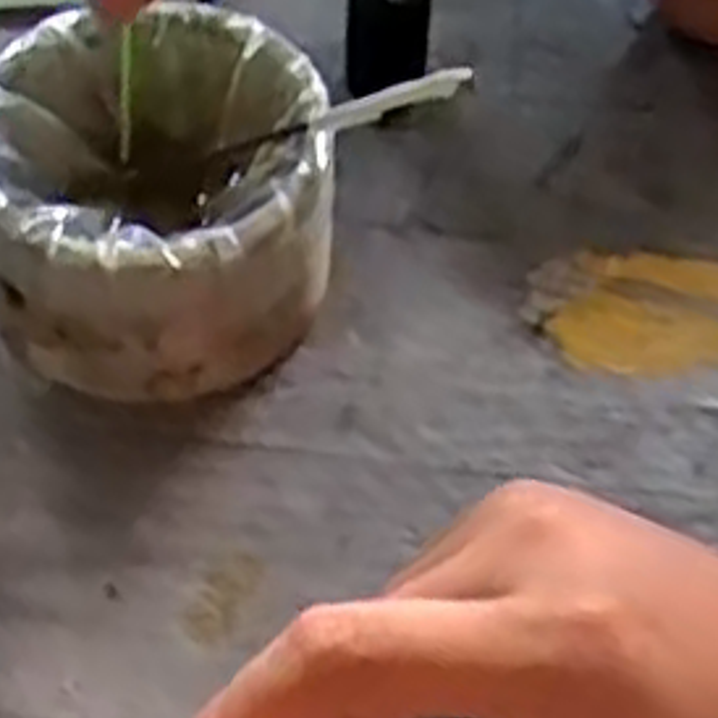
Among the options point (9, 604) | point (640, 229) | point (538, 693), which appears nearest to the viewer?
point (538, 693)

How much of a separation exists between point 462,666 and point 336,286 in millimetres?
160

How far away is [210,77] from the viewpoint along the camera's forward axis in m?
0.374

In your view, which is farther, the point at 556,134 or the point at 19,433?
the point at 556,134

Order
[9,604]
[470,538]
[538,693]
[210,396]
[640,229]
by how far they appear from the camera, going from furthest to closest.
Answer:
[640,229]
[210,396]
[9,604]
[470,538]
[538,693]

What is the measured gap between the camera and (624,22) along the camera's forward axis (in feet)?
1.474

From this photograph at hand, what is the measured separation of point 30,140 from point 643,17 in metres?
0.185

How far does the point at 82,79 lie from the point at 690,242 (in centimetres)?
15.8

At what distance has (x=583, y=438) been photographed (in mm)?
361

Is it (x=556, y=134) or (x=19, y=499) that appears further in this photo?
(x=556, y=134)

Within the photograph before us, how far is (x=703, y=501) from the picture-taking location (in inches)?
13.85

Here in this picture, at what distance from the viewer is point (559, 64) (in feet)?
1.435

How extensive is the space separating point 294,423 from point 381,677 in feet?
0.413

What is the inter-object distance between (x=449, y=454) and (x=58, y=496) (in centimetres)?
9.1

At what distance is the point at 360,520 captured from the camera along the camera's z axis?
0.345m

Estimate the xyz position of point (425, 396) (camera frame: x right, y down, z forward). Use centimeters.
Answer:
(1.6, 0.9, 36.5)

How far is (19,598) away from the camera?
32.9 cm

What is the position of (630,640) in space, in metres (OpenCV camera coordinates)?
(0.044, 0.046, 0.249)

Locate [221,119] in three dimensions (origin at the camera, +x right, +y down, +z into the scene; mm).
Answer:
(-33, -57, 372)

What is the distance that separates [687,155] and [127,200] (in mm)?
151

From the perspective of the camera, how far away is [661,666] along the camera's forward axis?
0.250m

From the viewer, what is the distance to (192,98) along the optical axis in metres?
0.374

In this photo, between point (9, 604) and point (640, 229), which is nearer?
point (9, 604)
